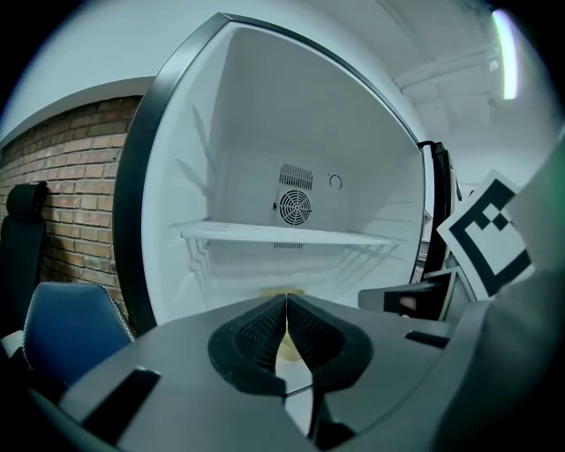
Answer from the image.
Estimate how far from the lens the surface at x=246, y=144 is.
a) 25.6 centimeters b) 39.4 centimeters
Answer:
a) 25.6 centimeters
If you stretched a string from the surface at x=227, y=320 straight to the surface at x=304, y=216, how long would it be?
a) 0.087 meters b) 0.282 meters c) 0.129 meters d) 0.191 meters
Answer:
b) 0.282 meters
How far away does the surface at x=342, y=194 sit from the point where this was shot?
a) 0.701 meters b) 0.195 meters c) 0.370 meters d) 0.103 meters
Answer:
c) 0.370 meters
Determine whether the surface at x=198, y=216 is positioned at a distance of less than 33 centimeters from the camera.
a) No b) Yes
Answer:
b) Yes
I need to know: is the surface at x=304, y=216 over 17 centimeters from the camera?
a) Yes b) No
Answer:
a) Yes
